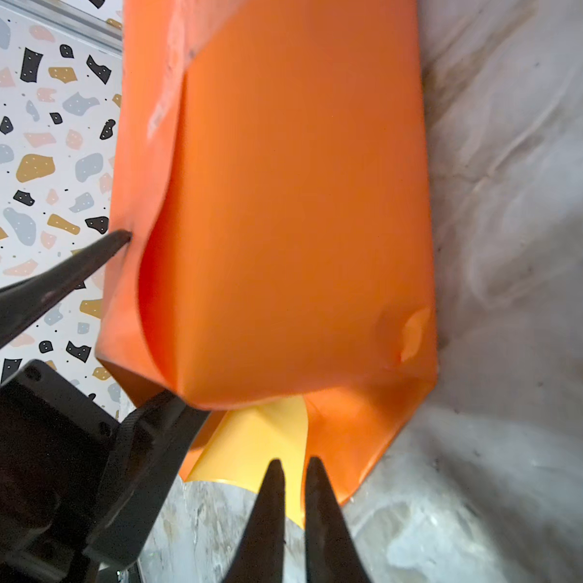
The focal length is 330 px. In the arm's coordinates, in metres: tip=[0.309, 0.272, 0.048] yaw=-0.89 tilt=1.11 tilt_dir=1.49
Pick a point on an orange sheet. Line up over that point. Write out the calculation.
Orange sheet: pixel (319, 159)
Where the gripper would land: (372, 458)
Error right in the picture ≈ 0.035 m (as if seen from straight overhead; perspective puts the point's pixel left of the landing spot)
Error up in the picture ≈ 0.070 m
Picture right, in the arm's axes = (cos(yaw), sin(yaw)) = (cos(-0.89), sin(-0.89)) = (0.629, -0.777)
Picture up, in the arm's axes = (-sin(yaw), cos(yaw)) = (0.777, 0.629)
Move = error right * picture right + error up * picture up = 0.035 * (0.629, -0.777) + 0.070 * (0.777, 0.629) = (0.076, 0.017) m
Goal = tip + move = (0.309, 0.272) + (0.076, 0.017) = (0.385, 0.289) m
Length of the move = sqrt(0.076^2 + 0.017^2) = 0.078 m
Lined up to begin with (within 0.02 m)? 0.078 >= 0.02, so no
